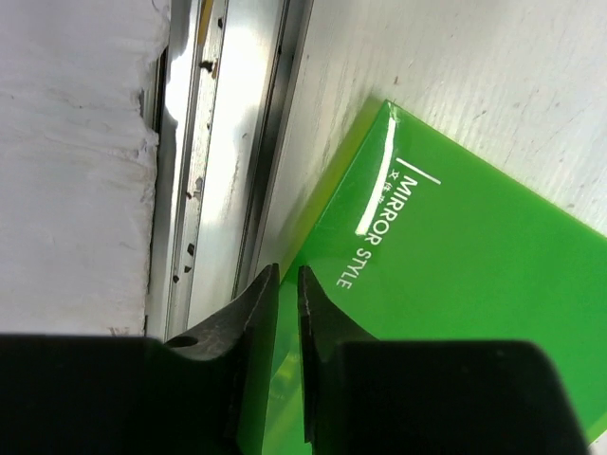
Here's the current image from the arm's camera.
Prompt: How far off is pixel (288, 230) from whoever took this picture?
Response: 15.5 centimeters

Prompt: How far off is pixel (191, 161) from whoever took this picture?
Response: 14.2 centimeters

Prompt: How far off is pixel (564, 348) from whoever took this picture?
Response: 19.5 centimeters

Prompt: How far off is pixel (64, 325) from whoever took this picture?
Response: 15.6 centimeters

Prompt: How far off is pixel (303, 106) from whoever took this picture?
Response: 13.5 centimeters

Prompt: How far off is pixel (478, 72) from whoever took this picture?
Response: 13.8 centimeters

